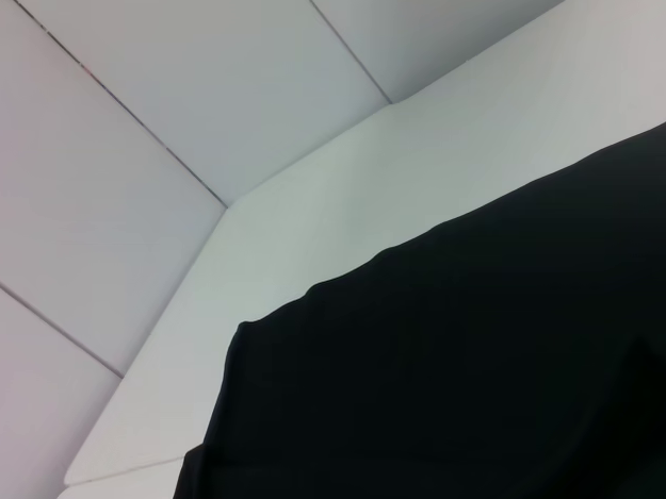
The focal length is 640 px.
**Question:** Which is nearest the camera out of the shirt near column 470, row 377 and pixel column 345, row 48?
**Answer:** the shirt near column 470, row 377

**Question:** What depth does the camera see pixel column 447, row 156 at?
**Answer:** about 72.2 cm

**Question:** Which would the camera see as farther away: pixel column 211, row 173 or pixel column 190, row 370?
**Answer:** pixel column 211, row 173

**Question:** depth of pixel column 510, row 427
**Answer:** about 39.6 cm

**Question:** What depth does the camera see pixel column 238, row 453 at?
**Answer:** about 57.9 cm

